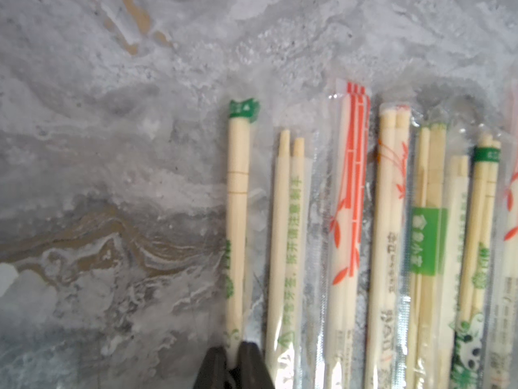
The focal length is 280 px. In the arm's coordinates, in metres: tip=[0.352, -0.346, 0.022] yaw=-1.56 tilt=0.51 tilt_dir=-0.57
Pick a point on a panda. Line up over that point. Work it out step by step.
Panda: at (469, 350)
Spot straight below the gripper: (233, 355)
Error right in the image ~ 0.113 m
Error up in the image ~ -0.016 m
Image right, in the arm's axes = (cos(yaw), sin(yaw)) = (cos(-1.56), sin(-1.56)) = (0.011, -1.000)
Image up, in the arm's axes = (-sin(yaw), cos(yaw)) = (1.000, 0.011)
Move = error right * image right + error up * image up = 0.113 * (0.011, -1.000) + (-0.016) * (1.000, 0.011) = (-0.015, -0.113) m
Goal = tip + move = (0.352, -0.346) + (-0.015, -0.113) = (0.337, -0.459) m
Length of the move = sqrt((-0.015)**2 + (-0.113)**2) = 0.114 m
Lined up already (within 0.02 m)? 0.114 >= 0.02, so no
